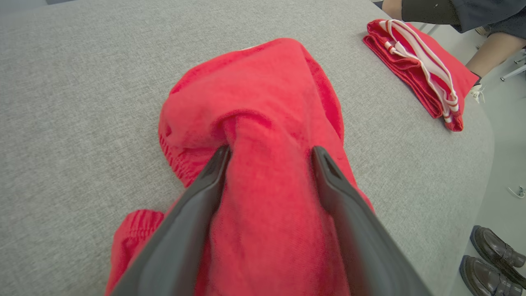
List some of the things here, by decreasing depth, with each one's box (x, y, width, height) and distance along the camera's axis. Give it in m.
folded red cloth bag: [363, 19, 115, 112]; 0.257 m
folded red cloth bag: [106, 39, 252, 257]; 0.071 m

